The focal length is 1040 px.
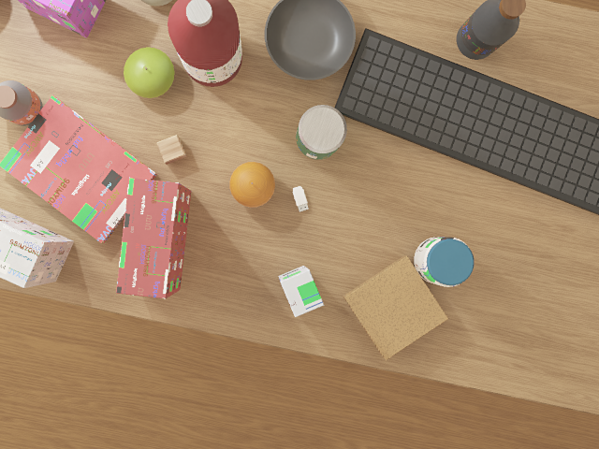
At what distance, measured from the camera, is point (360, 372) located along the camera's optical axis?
7.942ft

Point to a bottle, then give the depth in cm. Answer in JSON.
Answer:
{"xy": [16, 102], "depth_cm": 141.4}

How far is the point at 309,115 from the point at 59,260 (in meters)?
0.409

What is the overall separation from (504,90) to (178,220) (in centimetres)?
52.2

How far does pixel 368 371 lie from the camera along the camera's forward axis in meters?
2.421

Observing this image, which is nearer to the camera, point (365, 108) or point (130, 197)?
point (130, 197)

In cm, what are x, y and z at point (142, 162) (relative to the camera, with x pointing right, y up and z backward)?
(-22.9, 9.1, -152.0)

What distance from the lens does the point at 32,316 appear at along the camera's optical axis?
2.398 metres

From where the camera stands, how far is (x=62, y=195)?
148.8 cm

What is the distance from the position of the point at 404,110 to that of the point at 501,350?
1.241 ft

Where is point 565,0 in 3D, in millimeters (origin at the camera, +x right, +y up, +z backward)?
(622, 524, -2446)

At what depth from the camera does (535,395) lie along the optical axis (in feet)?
5.034

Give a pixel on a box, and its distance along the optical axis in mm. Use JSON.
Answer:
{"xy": [395, 307], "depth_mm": 1497}

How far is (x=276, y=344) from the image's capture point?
1523mm

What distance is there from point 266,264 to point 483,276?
1.047ft

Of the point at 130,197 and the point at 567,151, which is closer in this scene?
the point at 130,197

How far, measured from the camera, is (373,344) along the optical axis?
1.528 metres

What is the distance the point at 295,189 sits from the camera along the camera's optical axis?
1.519m
